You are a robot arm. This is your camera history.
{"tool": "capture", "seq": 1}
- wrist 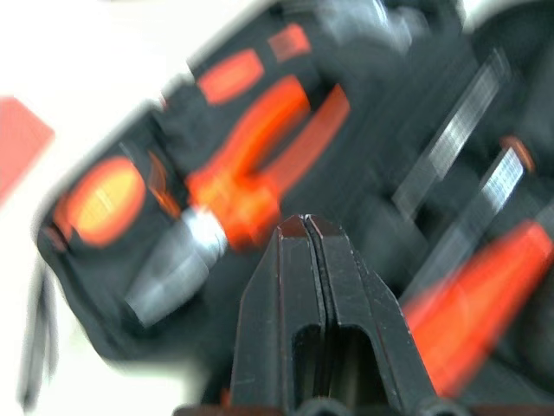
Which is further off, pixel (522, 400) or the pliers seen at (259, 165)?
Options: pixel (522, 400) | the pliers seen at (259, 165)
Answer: the pliers seen at (259, 165)
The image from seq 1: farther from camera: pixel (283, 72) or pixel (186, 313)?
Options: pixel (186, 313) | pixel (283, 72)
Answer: pixel (283, 72)
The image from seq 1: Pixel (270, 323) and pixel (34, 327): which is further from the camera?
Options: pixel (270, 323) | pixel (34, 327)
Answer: pixel (34, 327)
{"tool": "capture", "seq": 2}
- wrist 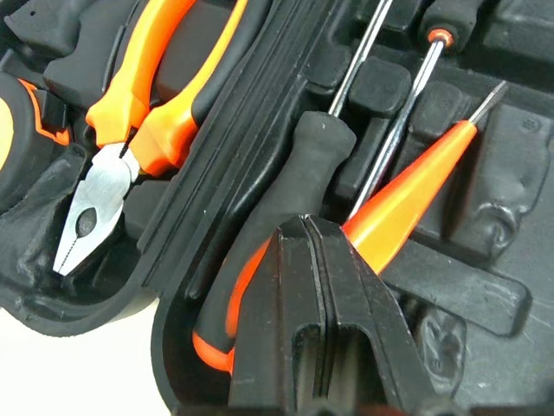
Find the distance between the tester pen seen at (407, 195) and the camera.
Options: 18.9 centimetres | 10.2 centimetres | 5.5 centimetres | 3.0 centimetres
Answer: 10.2 centimetres
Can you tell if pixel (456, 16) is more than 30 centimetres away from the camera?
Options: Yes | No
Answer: No
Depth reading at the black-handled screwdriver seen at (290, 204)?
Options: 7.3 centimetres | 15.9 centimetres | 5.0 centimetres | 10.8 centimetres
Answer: 10.8 centimetres
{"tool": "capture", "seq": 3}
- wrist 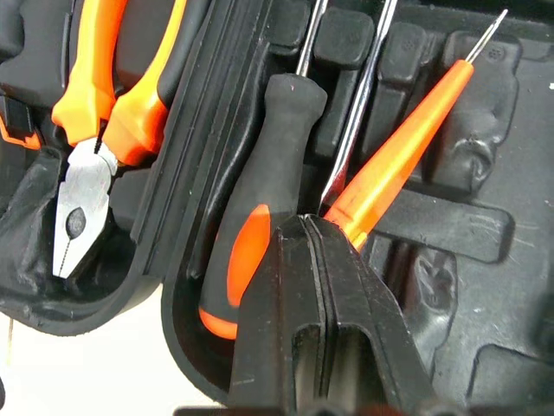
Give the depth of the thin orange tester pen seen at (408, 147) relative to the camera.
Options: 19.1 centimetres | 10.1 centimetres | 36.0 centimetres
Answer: 10.1 centimetres
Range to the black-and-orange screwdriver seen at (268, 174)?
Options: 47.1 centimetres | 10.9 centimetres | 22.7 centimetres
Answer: 10.9 centimetres
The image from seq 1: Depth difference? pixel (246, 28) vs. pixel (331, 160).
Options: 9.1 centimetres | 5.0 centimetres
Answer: 9.1 centimetres
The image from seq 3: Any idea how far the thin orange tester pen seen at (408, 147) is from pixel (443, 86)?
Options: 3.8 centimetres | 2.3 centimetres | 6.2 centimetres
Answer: 2.3 centimetres
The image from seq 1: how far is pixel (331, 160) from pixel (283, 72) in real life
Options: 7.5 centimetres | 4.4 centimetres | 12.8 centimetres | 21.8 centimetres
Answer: 7.5 centimetres
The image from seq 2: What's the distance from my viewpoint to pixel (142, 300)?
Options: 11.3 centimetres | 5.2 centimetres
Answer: 11.3 centimetres
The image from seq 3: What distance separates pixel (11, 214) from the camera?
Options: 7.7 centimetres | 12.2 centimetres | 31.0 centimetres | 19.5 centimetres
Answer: 12.2 centimetres
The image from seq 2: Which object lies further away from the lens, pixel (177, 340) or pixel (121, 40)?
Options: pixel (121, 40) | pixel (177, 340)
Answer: pixel (121, 40)
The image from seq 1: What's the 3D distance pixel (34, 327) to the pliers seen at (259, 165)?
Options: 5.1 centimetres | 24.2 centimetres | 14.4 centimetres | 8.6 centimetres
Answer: 14.4 centimetres
